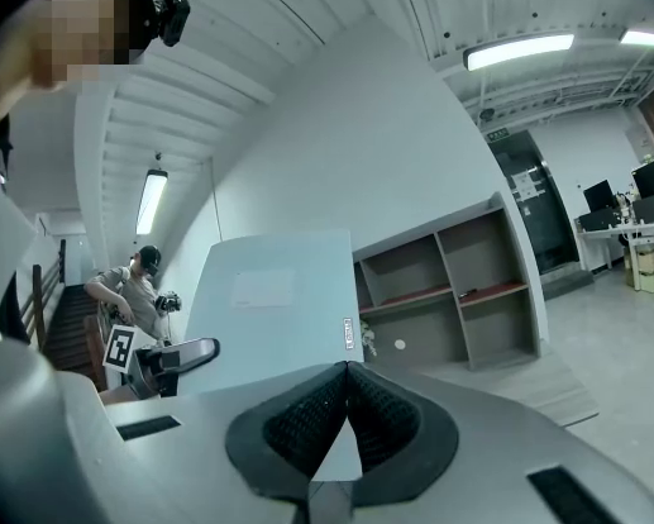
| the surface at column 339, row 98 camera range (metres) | 0.933 |
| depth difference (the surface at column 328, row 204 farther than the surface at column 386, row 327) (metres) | 0.164 |
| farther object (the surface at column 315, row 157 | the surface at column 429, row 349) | surface at column 315, row 157 |
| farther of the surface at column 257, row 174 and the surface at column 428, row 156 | surface at column 257, row 174 |
